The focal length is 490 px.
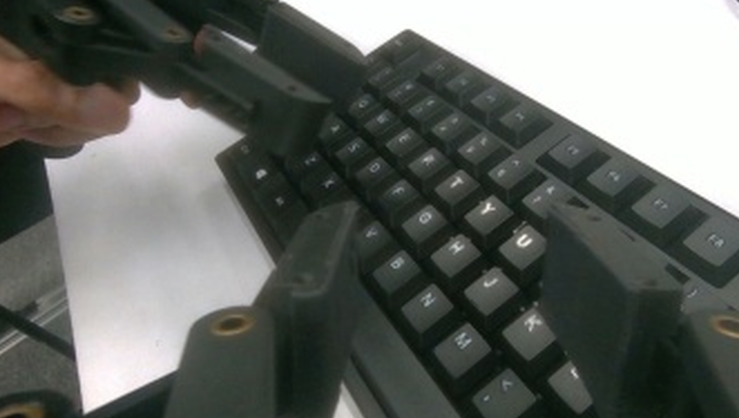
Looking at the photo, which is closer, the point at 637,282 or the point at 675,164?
the point at 637,282

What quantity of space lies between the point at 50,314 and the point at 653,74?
4.495 feet

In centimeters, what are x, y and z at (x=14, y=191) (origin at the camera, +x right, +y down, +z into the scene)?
(-85.7, -4.4, 124.1)

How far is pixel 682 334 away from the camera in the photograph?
0.216 ft

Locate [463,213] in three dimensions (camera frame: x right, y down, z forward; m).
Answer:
(0.035, 0.002, 0.180)

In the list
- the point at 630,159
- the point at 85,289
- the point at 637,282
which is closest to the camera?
the point at 637,282

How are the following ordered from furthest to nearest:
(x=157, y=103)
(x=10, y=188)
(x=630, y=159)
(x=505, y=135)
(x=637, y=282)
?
(x=10, y=188) → (x=157, y=103) → (x=505, y=135) → (x=630, y=159) → (x=637, y=282)

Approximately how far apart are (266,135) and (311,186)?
0.194 feet

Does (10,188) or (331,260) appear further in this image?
(10,188)

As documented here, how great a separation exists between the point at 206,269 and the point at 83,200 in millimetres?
118

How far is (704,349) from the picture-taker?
6.0 cm

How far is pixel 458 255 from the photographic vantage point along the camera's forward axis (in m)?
0.17

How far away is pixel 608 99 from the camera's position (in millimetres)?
216

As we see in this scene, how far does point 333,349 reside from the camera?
7.4 centimetres

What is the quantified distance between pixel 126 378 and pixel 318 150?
4.93 inches

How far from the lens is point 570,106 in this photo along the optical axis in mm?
221

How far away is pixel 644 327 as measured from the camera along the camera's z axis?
0.223ft

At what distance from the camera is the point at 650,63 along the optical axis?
8.74 inches

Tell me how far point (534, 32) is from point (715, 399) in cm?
24.8

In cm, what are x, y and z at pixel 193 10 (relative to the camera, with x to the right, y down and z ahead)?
(-6.7, -7.6, 19.0)

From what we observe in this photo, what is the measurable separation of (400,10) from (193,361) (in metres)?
0.31

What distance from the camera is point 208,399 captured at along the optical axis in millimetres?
56

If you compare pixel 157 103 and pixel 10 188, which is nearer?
pixel 157 103
